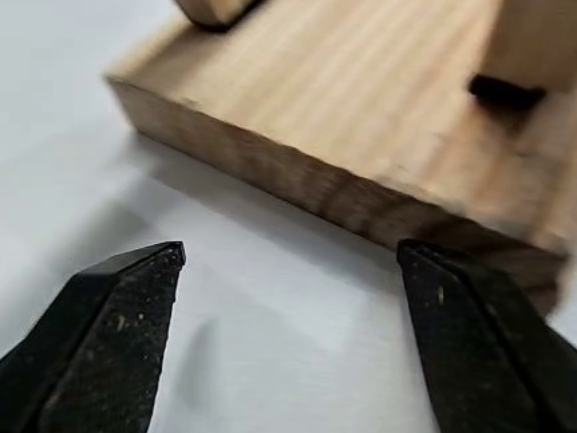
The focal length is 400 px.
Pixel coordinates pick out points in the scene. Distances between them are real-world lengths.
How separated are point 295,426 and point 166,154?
106 mm

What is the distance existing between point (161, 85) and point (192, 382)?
0.097 meters

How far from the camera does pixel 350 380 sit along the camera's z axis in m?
0.092

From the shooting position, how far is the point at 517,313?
0.063 metres

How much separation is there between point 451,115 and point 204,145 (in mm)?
78

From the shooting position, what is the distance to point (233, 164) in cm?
13.5

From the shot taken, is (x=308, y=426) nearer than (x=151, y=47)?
Yes

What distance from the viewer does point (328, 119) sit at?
11.3 cm

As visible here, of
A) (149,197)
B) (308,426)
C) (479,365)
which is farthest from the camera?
(149,197)

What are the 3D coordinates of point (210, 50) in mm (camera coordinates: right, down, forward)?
(-28, -60, 146)

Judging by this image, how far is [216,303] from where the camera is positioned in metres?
0.110

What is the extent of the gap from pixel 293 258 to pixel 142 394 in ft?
0.176

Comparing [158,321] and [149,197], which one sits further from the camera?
[149,197]

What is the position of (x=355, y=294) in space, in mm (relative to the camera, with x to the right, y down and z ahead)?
(17, 20, 105)

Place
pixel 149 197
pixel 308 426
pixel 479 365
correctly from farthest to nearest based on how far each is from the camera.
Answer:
1. pixel 149 197
2. pixel 308 426
3. pixel 479 365

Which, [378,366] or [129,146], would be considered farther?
[129,146]

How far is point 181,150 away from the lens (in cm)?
15.2

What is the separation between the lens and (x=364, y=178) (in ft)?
0.324

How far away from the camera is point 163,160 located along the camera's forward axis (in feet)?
0.496

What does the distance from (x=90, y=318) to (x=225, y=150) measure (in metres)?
0.081

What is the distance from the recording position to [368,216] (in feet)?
0.357

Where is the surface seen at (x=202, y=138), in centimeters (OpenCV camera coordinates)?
(-2.9, -2.6, 13.6)

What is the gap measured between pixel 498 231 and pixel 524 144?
0.025 m
